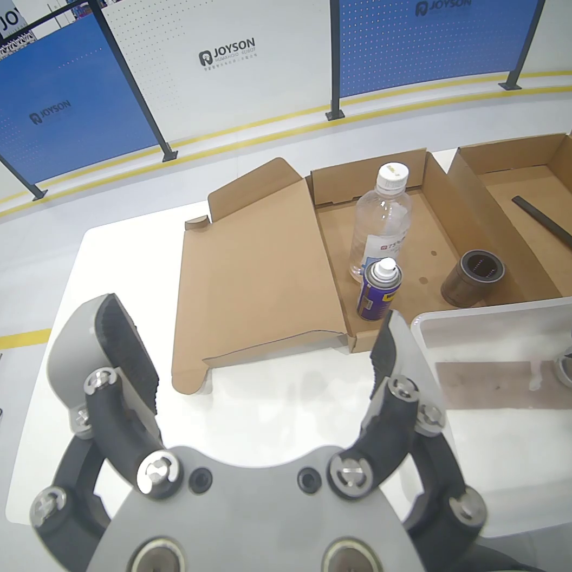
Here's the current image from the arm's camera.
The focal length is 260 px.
> Does the black strip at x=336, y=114 appear to the left or to the right of the black bar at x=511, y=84 in the frame?
left
> Is the dark cylinder thinner than 0.021 metres across? (yes/no)
No.
> Tell me whether the dark cylinder has to head closer to the camera or farther from the camera to reach the black strip.
farther
> For the black bar to reach the dark cylinder, which depth direction relative to the camera is needed: farther or closer?
closer
> Tell me whether the dark cylinder needs to go down or up in the image to reach the black strip.
up
> To reach the black bar in this image, which way should the dark cylinder go vertically?
up
